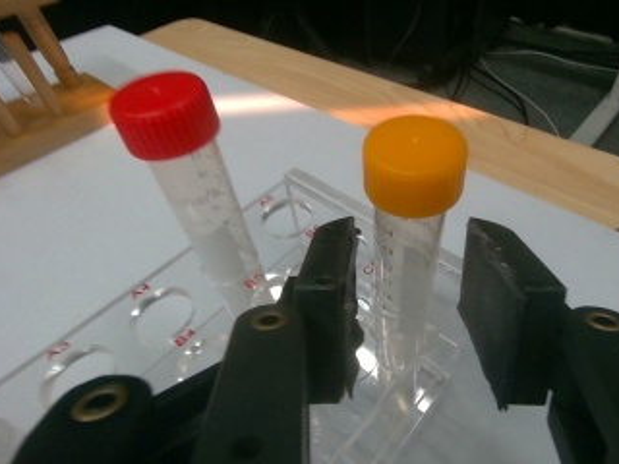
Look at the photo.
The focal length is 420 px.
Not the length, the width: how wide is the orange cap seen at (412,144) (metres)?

0.019 metres

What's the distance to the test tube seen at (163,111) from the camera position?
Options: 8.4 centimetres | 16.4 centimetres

8.4 centimetres

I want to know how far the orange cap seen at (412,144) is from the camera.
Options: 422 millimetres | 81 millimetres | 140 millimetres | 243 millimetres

81 millimetres

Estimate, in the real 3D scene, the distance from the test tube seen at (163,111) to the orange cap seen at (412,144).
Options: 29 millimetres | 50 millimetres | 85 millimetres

50 millimetres

